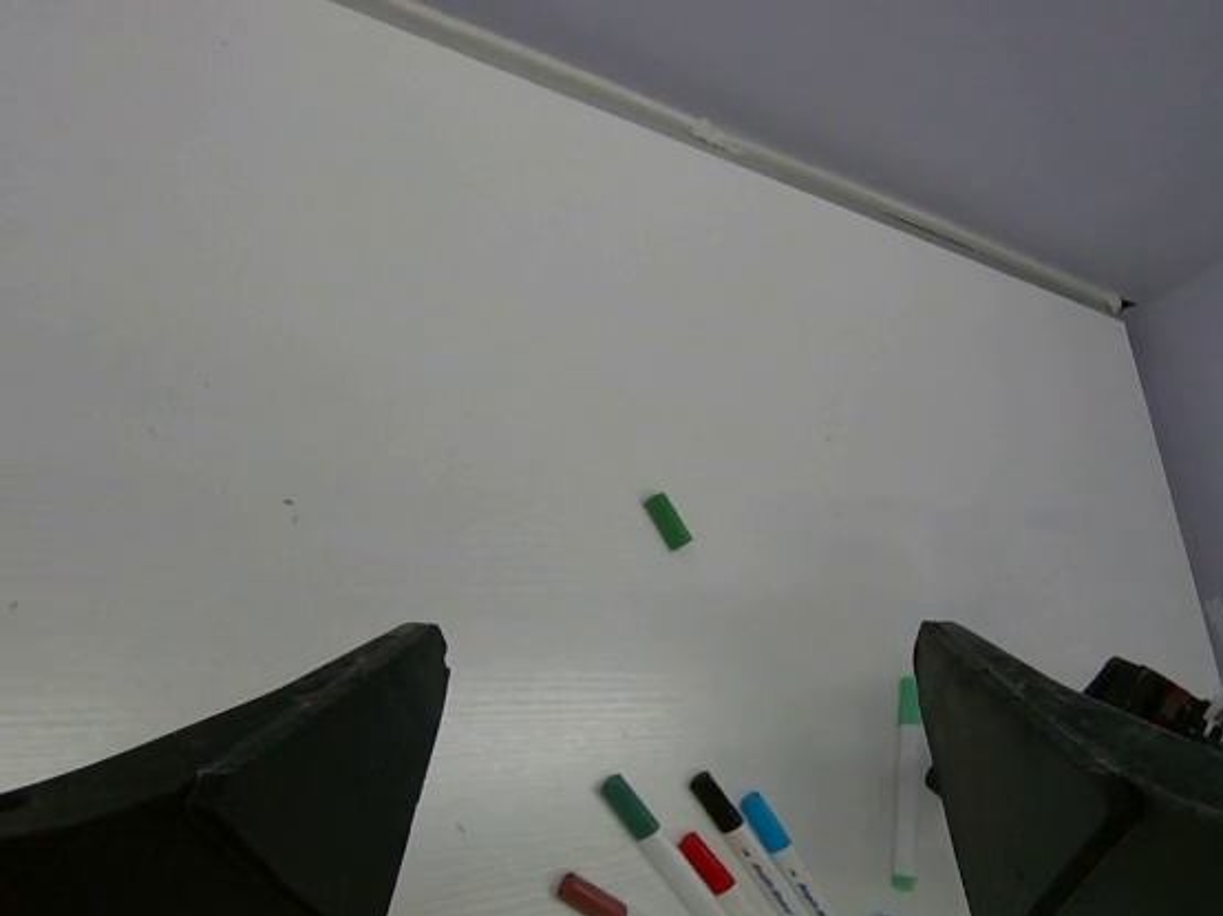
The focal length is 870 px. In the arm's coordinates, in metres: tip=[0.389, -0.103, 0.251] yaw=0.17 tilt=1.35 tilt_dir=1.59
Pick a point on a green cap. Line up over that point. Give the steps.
Green cap: pixel (614, 789)
Where the gripper would land: (344, 791)
Error right in the picture ≈ 0.114 m
Error up in the picture ≈ 0.010 m
Picture right, in the arm's axes = (cos(yaw), sin(yaw)) = (cos(0.17), sin(0.17)) = (0.986, 0.169)
Picture up, in the arm's axes = (-sin(yaw), cos(yaw)) = (-0.169, 0.986)
Move = error right * picture right + error up * picture up = 0.114 * (0.986, 0.169) + 0.010 * (-0.169, 0.986) = (0.111, 0.029) m
Target = tip + move = (0.389, -0.103) + (0.111, 0.029) = (0.500, -0.074) m
Distance to move = sqrt(0.111^2 + 0.029^2) = 0.115 m
Lined up before moving (within 0.02 m)? 0.115 >= 0.02, so no
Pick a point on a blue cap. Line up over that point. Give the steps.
Blue cap: pixel (762, 817)
Where the gripper would land: (344, 791)
Error right in the picture ≈ 0.199 m
Error up in the picture ≈ 0.002 m
Picture right, in the arm's axes = (cos(yaw), sin(yaw)) = (cos(0.17), sin(0.17)) = (0.986, 0.169)
Picture up, in the arm's axes = (-sin(yaw), cos(yaw)) = (-0.169, 0.986)
Move = error right * picture right + error up * picture up = 0.199 * (0.986, 0.169) + 0.002 * (-0.169, 0.986) = (0.196, 0.036) m
Target = tip + move = (0.389, -0.103) + (0.196, 0.036) = (0.585, -0.067) m
Distance to move = sqrt(0.196^2 + 0.036^2) = 0.199 m
Lined up before moving (within 0.02 m)? 0.199 >= 0.02, so no
